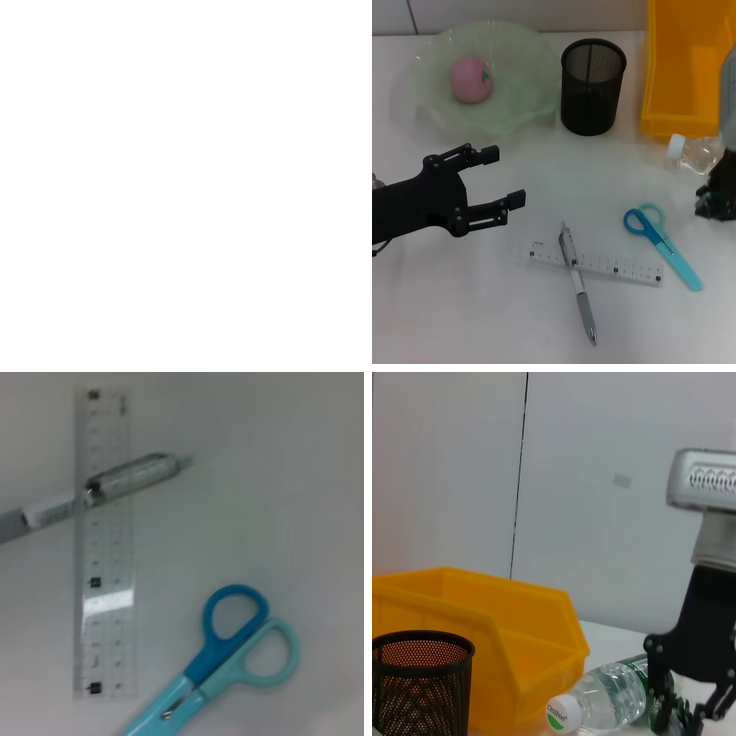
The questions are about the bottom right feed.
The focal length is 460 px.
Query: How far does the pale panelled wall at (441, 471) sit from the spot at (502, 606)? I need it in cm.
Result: 21.4 centimetres
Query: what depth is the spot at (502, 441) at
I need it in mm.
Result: 776 millimetres
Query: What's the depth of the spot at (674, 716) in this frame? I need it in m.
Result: 0.425 metres
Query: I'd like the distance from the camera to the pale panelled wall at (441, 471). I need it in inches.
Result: 24.6 inches
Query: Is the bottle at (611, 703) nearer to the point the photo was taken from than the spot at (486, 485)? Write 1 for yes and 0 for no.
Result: 1
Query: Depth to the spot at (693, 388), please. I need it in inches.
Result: 30.6 inches
